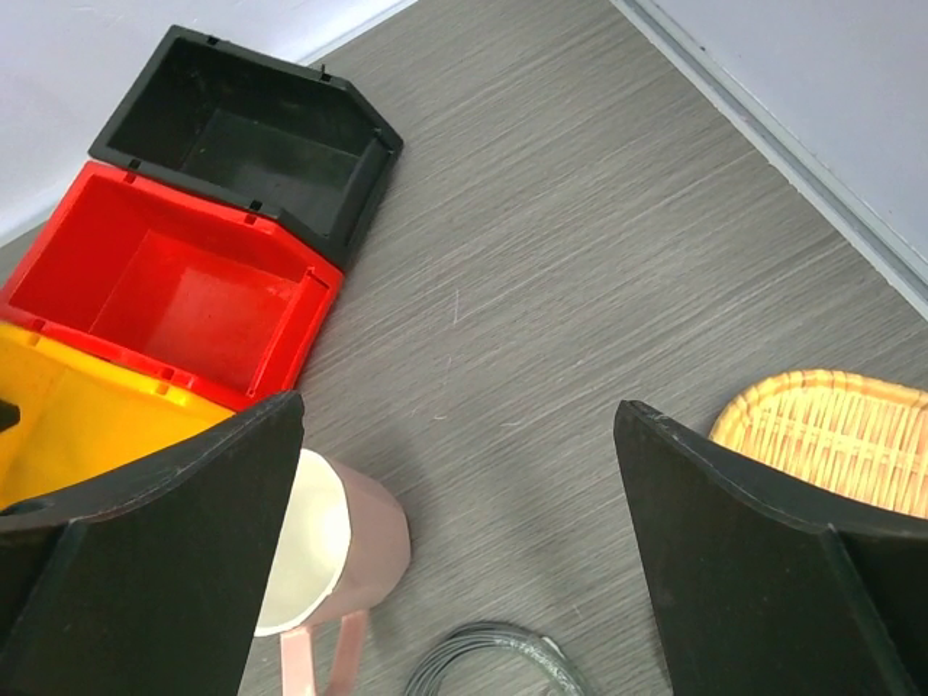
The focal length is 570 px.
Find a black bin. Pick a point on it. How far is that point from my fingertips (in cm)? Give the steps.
Where the fingertips would meet: pixel (455, 416), depth ≈ 14.9 cm
Black bin: pixel (258, 134), depth ≈ 49.8 cm
Ahead = object depth − fingertip depth = 49.8 − 14.9 = 34.9 cm
Right of the fingertips ≈ -18.0 cm
Down from the fingertips ≈ -20.6 cm
Distance = √(ahead² + right² + down²) = √(34.9² + (-18.0)² + (-20.6)²) = 44.3 cm
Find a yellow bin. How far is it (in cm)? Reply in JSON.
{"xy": [92, 413], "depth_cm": 43.0}
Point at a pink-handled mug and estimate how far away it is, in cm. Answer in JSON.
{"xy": [342, 547], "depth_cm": 24.7}
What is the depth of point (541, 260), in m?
0.40
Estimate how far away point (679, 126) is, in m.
0.41
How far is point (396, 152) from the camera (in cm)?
46.0
